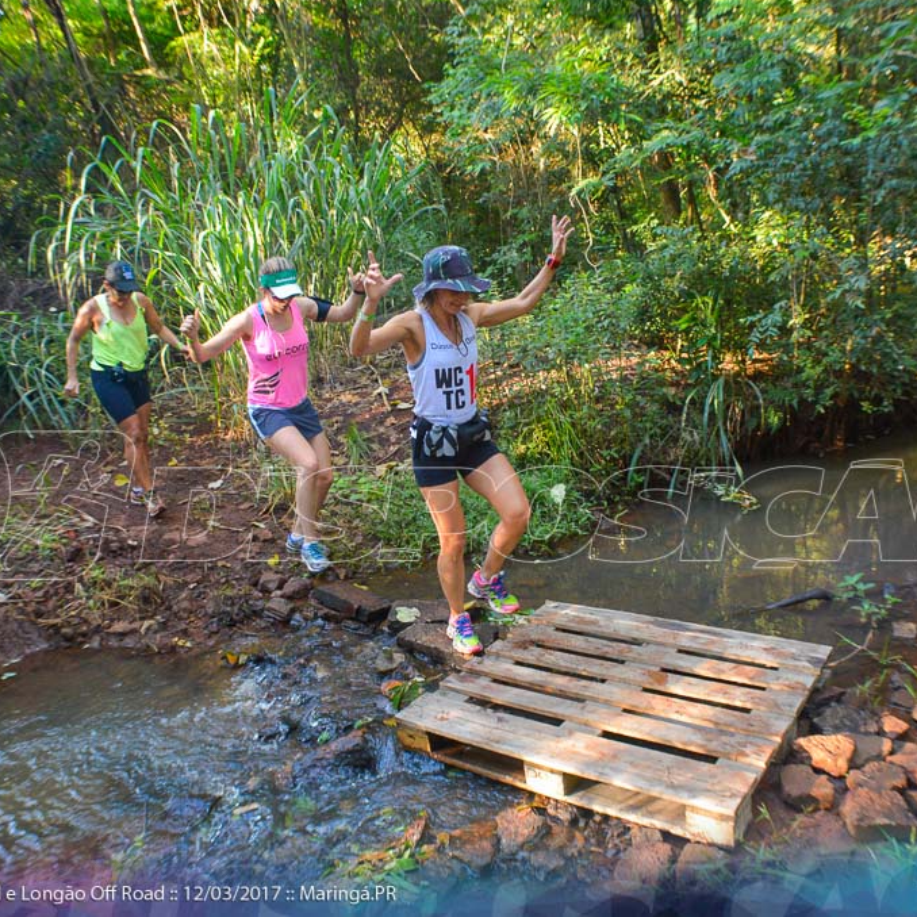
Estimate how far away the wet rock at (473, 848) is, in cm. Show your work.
Edges: (477, 820), (477, 871)
True size ≈ 17.7 cm
Apparent size = 871 − 820 = 51 px
Focal length ≈ 810 px
Distance = focal length × true size / apparent size = 810 × 17.7 / 51 = 281.1 cm
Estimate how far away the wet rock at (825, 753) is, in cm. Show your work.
Edges: (795, 746), (855, 746)
True size ≈ 22.7 cm
Apparent size = 855 − 795 = 60 px
Distance = focal length × true size / apparent size = 810 × 22.7 / 60 = 306.4 cm
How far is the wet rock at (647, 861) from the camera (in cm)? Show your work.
Edges: (615, 865), (671, 865)
True size ≈ 18.4 cm
Apparent size = 671 − 615 = 56 px
Distance = focal length × true size / apparent size = 810 × 18.4 / 56 = 266.1 cm
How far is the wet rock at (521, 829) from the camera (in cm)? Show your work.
Edges: (496, 828), (545, 828)
True size ≈ 17.8 cm
Apparent size = 545 − 496 = 49 px
Distance = focal length × true size / apparent size = 810 × 17.8 / 49 = 294.2 cm
